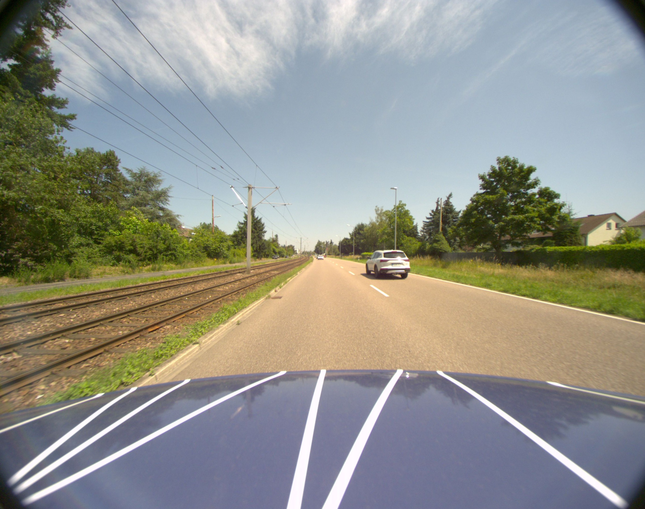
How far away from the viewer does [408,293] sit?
953 cm

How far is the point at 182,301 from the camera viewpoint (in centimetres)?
832

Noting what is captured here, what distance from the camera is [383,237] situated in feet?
176

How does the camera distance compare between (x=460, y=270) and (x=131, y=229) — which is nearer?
(x=460, y=270)

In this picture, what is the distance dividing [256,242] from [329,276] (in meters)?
46.5

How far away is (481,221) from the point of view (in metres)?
18.9

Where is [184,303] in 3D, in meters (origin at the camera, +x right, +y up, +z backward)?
(-5.05, -1.67, -8.21)

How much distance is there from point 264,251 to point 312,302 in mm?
63453

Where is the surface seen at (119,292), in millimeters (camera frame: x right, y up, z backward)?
(-8629, -1478, -9564)

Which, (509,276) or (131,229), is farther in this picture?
(131,229)

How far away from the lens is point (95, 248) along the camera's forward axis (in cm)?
1995

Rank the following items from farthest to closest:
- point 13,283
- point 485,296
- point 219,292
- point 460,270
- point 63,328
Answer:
point 460,270, point 13,283, point 219,292, point 485,296, point 63,328

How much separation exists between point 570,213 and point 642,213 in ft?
92.3

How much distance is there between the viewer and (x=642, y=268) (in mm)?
13159

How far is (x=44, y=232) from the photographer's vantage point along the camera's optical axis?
14191mm

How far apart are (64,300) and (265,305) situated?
741cm

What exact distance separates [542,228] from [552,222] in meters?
2.60

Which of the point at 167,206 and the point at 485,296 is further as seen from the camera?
the point at 167,206

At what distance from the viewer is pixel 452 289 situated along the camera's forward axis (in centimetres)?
1049

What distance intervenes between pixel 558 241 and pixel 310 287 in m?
25.4

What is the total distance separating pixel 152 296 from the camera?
30.9 ft

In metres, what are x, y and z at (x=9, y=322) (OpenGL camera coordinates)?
(-8.09, -1.70, -5.83)

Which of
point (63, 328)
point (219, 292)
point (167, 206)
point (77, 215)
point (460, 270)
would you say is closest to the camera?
point (63, 328)
